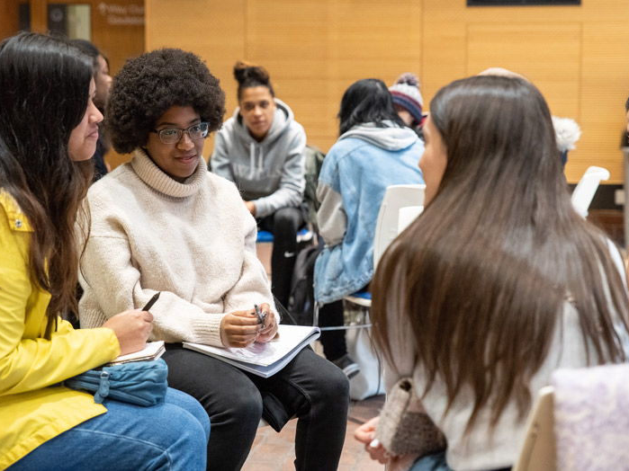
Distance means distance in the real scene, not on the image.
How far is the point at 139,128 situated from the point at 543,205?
1317mm

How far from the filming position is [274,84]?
7.94 m

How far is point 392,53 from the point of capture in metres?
7.77

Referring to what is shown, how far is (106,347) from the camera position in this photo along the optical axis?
5.02 ft

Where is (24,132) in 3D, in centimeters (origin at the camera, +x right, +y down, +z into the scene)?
(-58, -21, 148)

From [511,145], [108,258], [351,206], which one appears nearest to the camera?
[511,145]

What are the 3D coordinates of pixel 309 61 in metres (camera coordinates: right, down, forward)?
(-0.06, -1.87, 7.89)

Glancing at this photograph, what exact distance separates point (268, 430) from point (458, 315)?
80.8 inches

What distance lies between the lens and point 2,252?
134 cm

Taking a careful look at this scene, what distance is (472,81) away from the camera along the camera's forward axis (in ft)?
4.22

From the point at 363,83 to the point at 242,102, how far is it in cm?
109

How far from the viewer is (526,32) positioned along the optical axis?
7.57 meters

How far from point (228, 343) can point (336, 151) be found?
66.7 inches

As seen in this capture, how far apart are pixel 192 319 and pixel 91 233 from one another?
1.19 feet

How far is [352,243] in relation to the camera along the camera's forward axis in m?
3.45

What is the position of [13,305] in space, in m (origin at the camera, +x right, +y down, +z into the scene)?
(-0.55, 0.13, 1.35)

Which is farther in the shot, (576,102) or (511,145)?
(576,102)

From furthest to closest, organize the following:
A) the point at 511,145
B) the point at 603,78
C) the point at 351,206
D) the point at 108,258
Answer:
the point at 603,78, the point at 351,206, the point at 108,258, the point at 511,145

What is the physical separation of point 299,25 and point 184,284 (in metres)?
6.23

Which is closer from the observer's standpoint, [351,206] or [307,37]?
[351,206]

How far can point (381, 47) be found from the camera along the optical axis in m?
7.77

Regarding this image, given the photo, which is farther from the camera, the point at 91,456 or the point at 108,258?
the point at 108,258

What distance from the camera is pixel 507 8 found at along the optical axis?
7.56m
